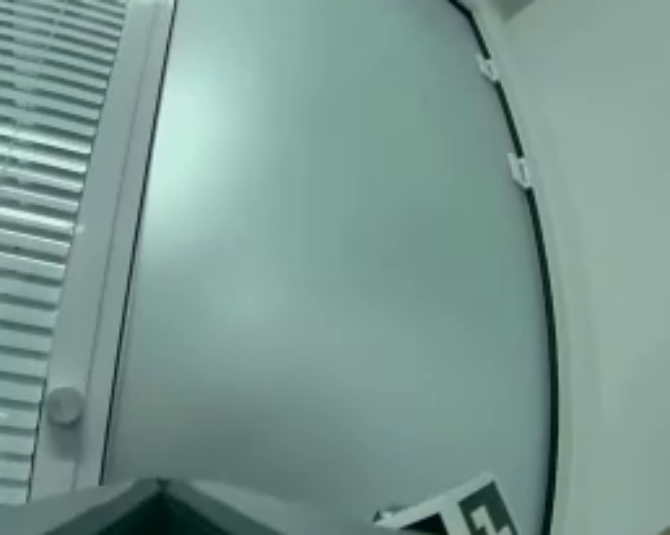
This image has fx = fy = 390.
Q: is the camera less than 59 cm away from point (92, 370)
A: Yes.
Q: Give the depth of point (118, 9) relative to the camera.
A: I'd estimate 38.1 cm.
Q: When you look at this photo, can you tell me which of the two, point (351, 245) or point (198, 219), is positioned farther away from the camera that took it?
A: Point (351, 245), it's more distant.
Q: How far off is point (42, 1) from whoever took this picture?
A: Approximately 31.8 cm.
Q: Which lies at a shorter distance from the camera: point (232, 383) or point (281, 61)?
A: The closer one is point (232, 383).
